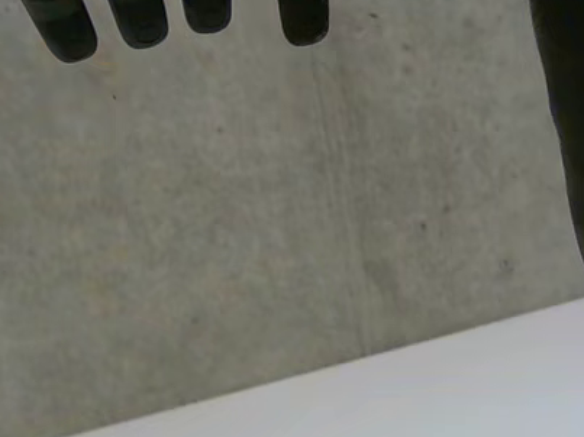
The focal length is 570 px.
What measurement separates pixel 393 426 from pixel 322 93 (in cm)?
38.8

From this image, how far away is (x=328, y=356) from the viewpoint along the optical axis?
2.396 ft

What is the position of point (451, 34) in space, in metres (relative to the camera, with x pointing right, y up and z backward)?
(0.206, 0.238, -0.719)

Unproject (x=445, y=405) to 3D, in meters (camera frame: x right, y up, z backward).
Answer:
(0.158, -0.192, -0.580)

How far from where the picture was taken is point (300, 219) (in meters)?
0.705

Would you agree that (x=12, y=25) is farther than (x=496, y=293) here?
No

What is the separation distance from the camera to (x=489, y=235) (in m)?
0.760

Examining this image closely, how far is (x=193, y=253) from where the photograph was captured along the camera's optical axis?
683 millimetres

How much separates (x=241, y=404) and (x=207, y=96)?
1.190 feet

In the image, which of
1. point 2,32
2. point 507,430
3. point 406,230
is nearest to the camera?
point 507,430

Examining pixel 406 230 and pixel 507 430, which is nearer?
pixel 507 430

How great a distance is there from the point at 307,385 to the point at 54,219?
35.2cm

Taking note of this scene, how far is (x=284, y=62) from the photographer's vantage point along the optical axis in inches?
26.81

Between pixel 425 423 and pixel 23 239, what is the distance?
47.3cm

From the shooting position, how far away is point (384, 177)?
28.39 inches

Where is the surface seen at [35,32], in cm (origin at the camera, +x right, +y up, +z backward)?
(-27.9, 20.3, -62.2)

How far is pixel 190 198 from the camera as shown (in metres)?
0.675

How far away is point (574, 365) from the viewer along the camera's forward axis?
616 mm

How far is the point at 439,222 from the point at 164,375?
1.300 feet

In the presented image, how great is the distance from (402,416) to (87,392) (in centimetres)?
36.4

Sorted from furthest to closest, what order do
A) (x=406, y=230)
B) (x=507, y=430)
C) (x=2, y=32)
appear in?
(x=406, y=230) → (x=2, y=32) → (x=507, y=430)

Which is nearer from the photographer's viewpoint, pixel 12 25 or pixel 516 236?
pixel 12 25

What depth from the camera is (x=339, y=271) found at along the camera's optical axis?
0.723 metres
